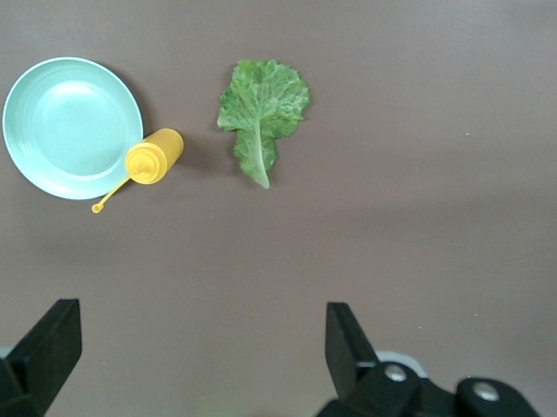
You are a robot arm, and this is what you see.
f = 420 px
### Dragging the mouse pointer from the lettuce leaf to the yellow squeeze bottle seen at (x=151, y=157) in this image, which way would it move, right or left?
left

### If the lettuce leaf tows the yellow squeeze bottle seen at (x=151, y=157) behind it, which way is the pair heading in the image, left or right?
right

